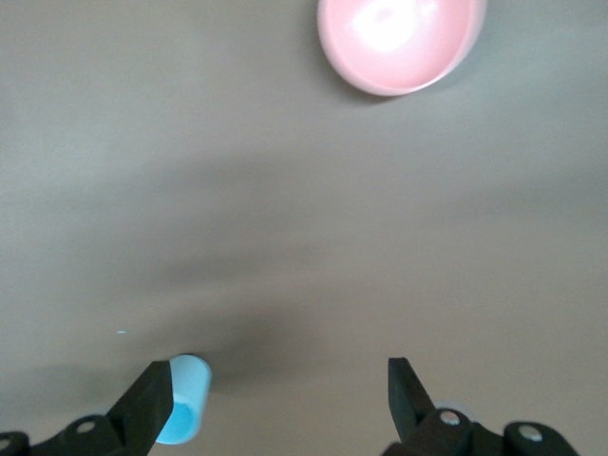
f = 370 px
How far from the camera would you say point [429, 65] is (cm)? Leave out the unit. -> 34.7
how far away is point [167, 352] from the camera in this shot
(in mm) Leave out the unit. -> 486
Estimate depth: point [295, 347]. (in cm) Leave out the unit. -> 47.8
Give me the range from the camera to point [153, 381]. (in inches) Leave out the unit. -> 5.2
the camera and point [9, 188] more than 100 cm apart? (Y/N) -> N
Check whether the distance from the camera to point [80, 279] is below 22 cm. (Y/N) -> N
